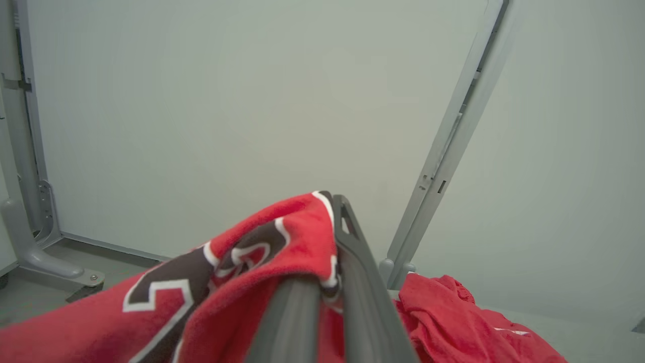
Checking: how far is the point at (x=420, y=194) from my camera right now?
Options: 133.8 cm | 62.8 cm
62.8 cm

Distance from camera to the point at (x=335, y=187): does it exceed 200 cm?
Options: No | Yes
No

How much distance separates the camera from the point at (x=91, y=58)?
Options: 52.0 cm | 13.1 cm | 6.6 cm | 26.1 cm
52.0 cm

